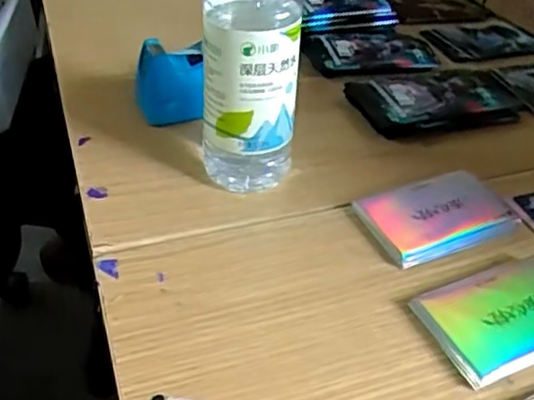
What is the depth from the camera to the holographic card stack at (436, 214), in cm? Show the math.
Opposite edges: (352, 203), (520, 221)
True size across the line of sight: about 11.3 cm
Apparent size = sqrt((520 - 352)^2 + (221 - 203)^2) = 169 px
Focal length: about 650 px
Distance = focal length * true size / apparent size = 650 * 11.3 / 169 = 43.5 cm
